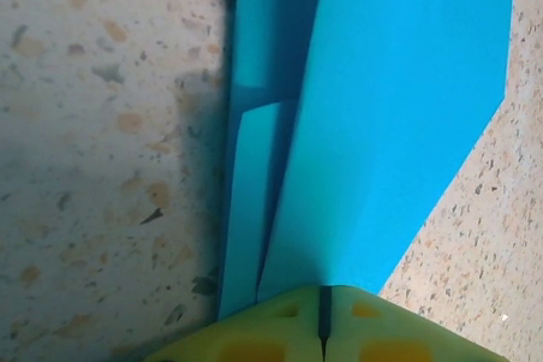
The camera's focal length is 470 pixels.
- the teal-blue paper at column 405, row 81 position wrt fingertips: right by 0.6 in, up by 1.6 in, forward by 1.0 in
